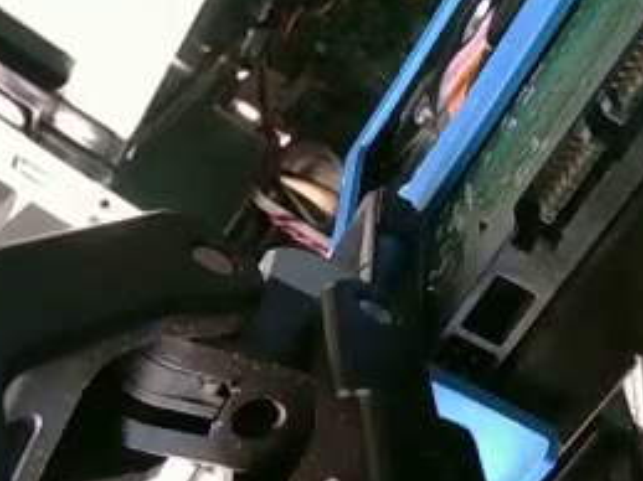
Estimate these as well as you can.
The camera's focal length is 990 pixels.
What's the as-the-crow-flies distance from the spot at pixel x=301, y=427 to the spot at pixel x=505, y=405?
A. 1.9 cm
B. 3.1 cm

B. 3.1 cm

What distance is there between the spot at pixel x=254, y=390 and the spot at pixel x=353, y=390?

1.6 cm

Depth of the spot at pixel x=574, y=469 from the viewer?
A. 24.5 cm
B. 12.7 cm

B. 12.7 cm

Need the farther of the spot at pixel x=353, y=390 and the spot at pixel x=505, y=405 from the camera.
A. the spot at pixel x=353, y=390
B. the spot at pixel x=505, y=405

B. the spot at pixel x=505, y=405

which one is more distant the spot at pixel x=299, y=78 or the spot at pixel x=155, y=400
A. the spot at pixel x=299, y=78
B. the spot at pixel x=155, y=400

A. the spot at pixel x=299, y=78

Range to the spot at pixel x=254, y=390?
A. 81.8 cm
B. 21.7 cm
C. 11.2 cm
D. 42.1 cm

C. 11.2 cm

Work out how far the spot at pixel x=301, y=427 is from the camera's viewpoint.
A. 3.9 cm
B. 11.5 cm
C. 6.7 cm

B. 11.5 cm

